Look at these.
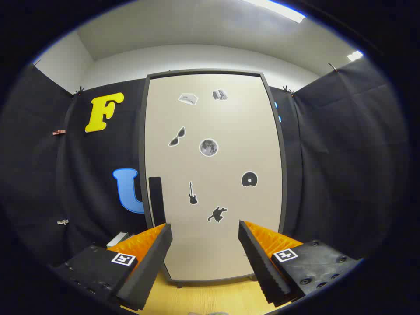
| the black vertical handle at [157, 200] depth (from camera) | 32.8 centimeters |
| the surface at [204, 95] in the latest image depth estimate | 36.4 centimeters |
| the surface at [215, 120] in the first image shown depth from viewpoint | 35.7 centimeters |
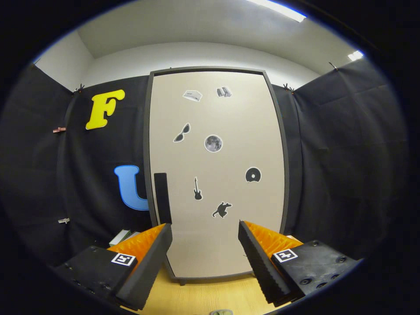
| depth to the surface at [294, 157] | 104.1 centimeters |
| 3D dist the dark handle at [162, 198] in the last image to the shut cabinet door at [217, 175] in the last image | 15.4 centimeters |
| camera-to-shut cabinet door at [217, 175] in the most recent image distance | 34.7 centimeters |
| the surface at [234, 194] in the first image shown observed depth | 33.9 centimeters |
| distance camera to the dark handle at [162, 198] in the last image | 33.5 centimeters |
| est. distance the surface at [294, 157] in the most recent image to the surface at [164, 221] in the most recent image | 110.4 centimeters |
